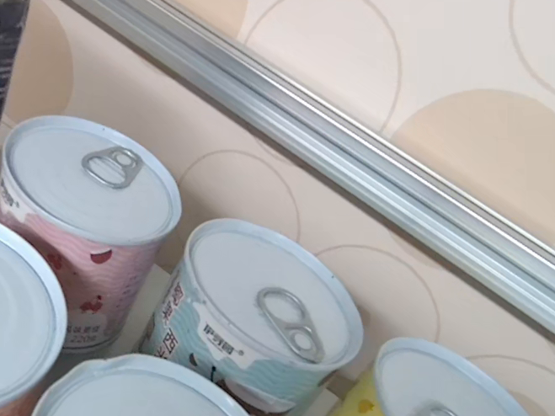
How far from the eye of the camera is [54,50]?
0.453 metres

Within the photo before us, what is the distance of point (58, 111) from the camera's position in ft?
1.532

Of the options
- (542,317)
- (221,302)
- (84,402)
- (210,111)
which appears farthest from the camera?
(210,111)

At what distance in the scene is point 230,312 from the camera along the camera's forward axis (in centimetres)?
20.2

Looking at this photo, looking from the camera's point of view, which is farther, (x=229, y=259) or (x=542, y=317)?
(x=542, y=317)

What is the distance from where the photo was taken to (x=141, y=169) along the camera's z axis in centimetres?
24.0

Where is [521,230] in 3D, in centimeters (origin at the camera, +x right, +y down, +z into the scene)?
(12.9, 1.5, 36.8)

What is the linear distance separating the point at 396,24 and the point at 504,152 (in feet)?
0.300

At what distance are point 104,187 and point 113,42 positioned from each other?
0.822 ft

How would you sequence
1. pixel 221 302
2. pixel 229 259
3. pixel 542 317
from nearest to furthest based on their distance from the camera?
pixel 221 302, pixel 229 259, pixel 542 317

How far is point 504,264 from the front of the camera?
362 mm

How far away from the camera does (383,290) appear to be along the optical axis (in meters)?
0.420

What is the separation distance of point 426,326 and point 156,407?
297mm

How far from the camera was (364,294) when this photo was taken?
42.5cm

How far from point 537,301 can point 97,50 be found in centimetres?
33.5

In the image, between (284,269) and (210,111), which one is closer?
(284,269)

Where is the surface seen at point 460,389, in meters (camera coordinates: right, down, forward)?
(0.067, 0.067, 0.239)

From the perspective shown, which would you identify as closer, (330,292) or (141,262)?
(141,262)

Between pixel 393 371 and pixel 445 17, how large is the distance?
0.209 metres

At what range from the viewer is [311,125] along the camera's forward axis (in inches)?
14.67

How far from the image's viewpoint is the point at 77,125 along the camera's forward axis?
0.237 m

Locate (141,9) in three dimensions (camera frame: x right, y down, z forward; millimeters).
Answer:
(-93, -124, 386)

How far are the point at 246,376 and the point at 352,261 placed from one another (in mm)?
232
